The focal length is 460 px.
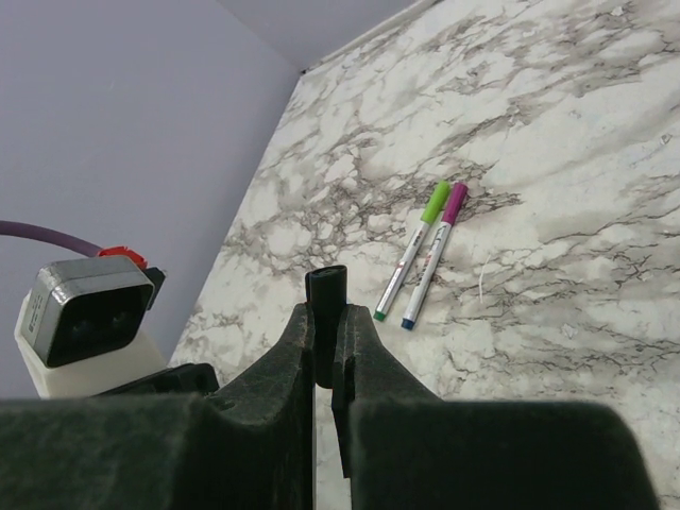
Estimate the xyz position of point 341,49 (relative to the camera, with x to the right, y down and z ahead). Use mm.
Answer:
(3, -355, 795)

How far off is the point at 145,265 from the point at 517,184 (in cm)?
28.9

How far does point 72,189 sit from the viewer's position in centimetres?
69.0

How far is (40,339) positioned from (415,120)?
0.438 metres

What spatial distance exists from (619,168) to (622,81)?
8.2cm

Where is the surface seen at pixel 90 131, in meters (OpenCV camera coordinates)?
(-0.376, -0.187, 0.705)

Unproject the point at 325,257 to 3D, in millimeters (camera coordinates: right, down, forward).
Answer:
(-16, 3, 535)

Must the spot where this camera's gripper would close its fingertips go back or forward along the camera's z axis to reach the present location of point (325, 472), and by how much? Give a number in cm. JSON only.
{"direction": "back", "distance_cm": 5.1}

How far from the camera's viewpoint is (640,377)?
0.248 m

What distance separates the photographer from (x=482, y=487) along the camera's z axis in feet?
0.098

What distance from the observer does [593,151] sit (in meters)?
0.334

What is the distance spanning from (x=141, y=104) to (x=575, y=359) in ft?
2.396

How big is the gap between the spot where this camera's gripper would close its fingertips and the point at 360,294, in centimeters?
31.1

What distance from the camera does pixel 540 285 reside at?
318 mm

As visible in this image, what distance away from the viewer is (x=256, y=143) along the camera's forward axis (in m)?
0.876

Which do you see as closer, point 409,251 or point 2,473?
point 2,473

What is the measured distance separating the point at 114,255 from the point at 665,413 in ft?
0.937

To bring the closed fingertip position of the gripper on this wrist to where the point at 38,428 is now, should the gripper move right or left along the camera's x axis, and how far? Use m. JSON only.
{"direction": "left", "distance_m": 0.020}

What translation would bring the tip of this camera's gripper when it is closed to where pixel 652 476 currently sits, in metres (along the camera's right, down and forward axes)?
(0.160, 0.093, 0.075)

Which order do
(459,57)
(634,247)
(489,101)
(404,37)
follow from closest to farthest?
(634,247) < (489,101) < (459,57) < (404,37)

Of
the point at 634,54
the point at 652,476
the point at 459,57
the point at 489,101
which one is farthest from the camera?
the point at 459,57

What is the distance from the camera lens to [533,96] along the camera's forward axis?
0.405 meters

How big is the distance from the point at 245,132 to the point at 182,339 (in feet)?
1.279

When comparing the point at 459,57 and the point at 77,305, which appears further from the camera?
the point at 459,57

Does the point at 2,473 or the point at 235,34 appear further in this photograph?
the point at 235,34

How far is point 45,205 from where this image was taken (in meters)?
0.669

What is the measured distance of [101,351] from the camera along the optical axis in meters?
0.212
